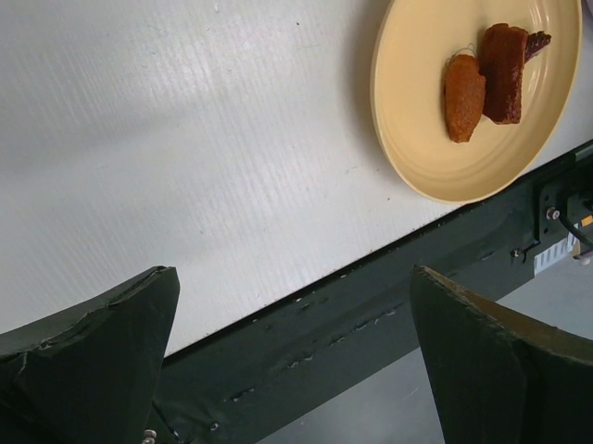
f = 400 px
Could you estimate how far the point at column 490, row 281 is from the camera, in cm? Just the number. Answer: 42.8
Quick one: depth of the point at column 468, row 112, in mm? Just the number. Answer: 315
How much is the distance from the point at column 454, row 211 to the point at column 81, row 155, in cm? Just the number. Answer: 31.2
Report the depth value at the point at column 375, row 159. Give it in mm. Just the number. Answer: 318
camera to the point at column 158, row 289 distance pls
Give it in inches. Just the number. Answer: 5.1
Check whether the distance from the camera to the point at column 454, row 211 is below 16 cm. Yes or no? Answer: no
